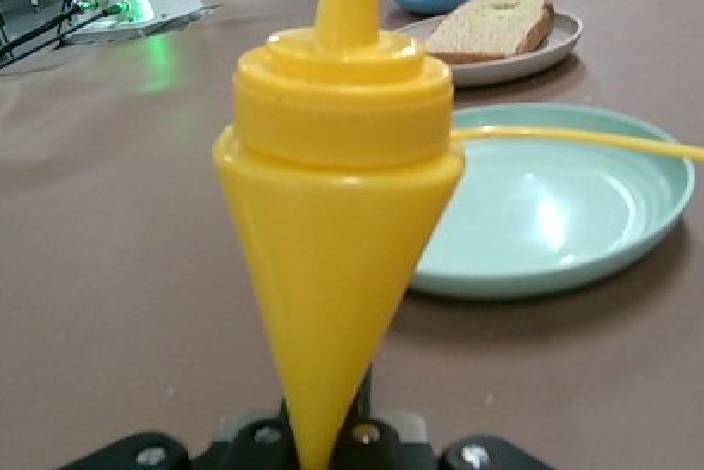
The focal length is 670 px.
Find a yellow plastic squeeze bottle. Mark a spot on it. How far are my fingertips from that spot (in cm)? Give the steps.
Where the fingertips would meet: at (337, 386), depth ≈ 16.4 cm
Yellow plastic squeeze bottle: at (339, 162), depth ≈ 10.4 cm
Forward = object depth - fingertip depth = 10.4 - 16.4 = -6.0 cm
Right of the fingertips ≈ 0.4 cm
Down from the fingertips ≈ -5.7 cm
Total distance = √(forward² + right² + down²) = √((-6.0)² + 0.4² + (-5.7)²) = 8.3 cm
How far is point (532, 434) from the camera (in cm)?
23.3
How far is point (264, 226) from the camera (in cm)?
10.7
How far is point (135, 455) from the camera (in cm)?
10.8
